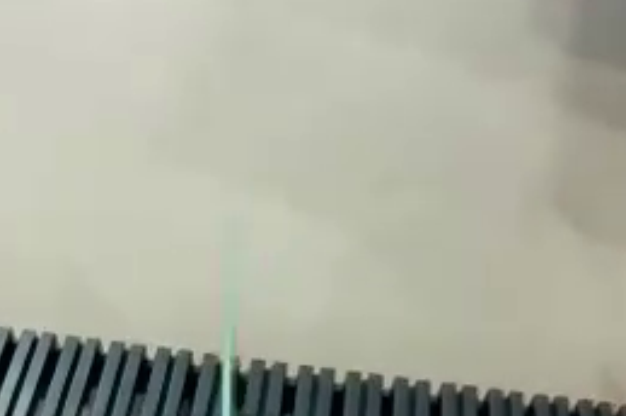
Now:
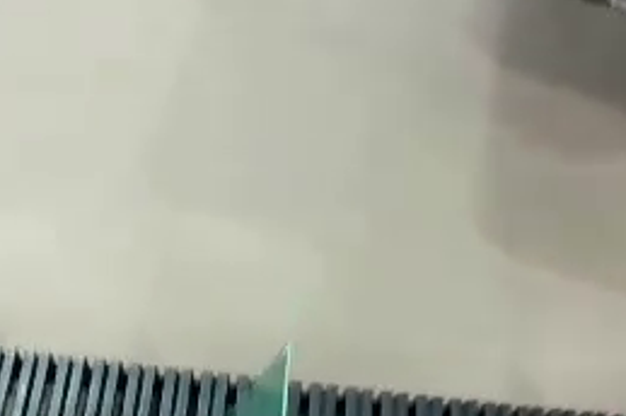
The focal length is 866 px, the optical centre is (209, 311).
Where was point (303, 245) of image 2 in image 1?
[339, 228]
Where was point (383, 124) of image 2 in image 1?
[433, 111]
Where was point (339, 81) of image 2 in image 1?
[382, 69]
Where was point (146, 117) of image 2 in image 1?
[157, 99]
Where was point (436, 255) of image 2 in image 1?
[502, 243]
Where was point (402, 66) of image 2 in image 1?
[453, 58]
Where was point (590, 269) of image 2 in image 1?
out of view
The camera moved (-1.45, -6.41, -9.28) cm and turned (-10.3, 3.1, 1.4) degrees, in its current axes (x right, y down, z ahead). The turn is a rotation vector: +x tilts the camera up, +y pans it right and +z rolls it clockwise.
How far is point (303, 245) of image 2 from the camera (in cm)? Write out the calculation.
Match in image 1: (339, 228)
Lens distortion: small
With the camera's turn undone = (339, 228) rotated by (10.3, -3.1, -1.4) degrees = (291, 65)
Shift in y = 65 - 245 = -180 px
Pixels from centre = 65 - 311 = -246 px
Depth = (focal length * move down - pixels from centre * move ahead) / shift = (866 * (-6.41) - (-246) * (-9.28)) / (-180) = (-5551.06 - 2282.88) / (-180) = -7833.94 / (-180) = 43.5 cm
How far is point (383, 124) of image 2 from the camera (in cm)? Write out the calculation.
Match in image 1: (433, 111)
Lens distortion: too large to triangulate
Depth: about 47.6 cm
